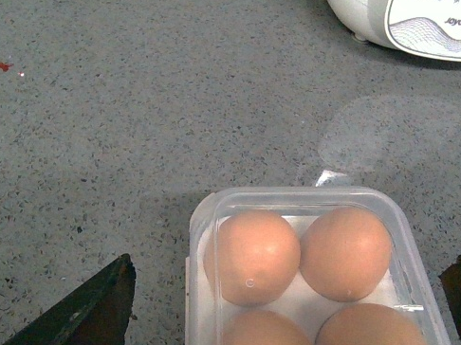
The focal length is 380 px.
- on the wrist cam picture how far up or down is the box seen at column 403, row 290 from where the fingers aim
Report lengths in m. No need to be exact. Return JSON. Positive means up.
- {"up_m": -0.05}
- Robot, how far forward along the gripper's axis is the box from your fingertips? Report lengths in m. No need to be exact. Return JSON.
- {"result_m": 0.04}
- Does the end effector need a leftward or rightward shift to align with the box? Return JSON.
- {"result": "right"}
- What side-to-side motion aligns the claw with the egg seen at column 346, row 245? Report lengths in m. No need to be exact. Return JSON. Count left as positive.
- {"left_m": -0.03}
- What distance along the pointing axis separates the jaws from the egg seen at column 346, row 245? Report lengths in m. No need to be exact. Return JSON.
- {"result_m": 0.05}
